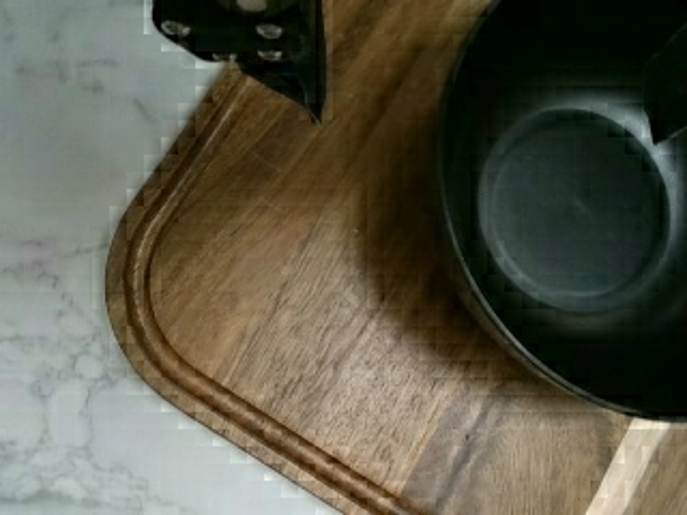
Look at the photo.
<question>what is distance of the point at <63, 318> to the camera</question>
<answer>approximately 26.7 centimetres</answer>
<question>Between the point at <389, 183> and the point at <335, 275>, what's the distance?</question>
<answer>approximately 4.6 centimetres</answer>
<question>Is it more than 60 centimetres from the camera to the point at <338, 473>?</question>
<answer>no</answer>
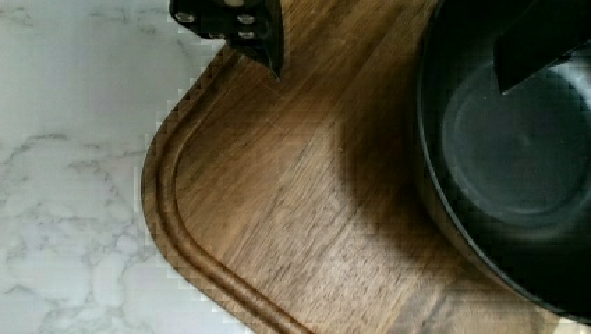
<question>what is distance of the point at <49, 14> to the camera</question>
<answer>approximately 23.4 centimetres</answer>
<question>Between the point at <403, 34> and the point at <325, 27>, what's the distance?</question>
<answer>approximately 4.4 centimetres</answer>
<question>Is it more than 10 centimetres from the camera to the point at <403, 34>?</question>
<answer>yes</answer>
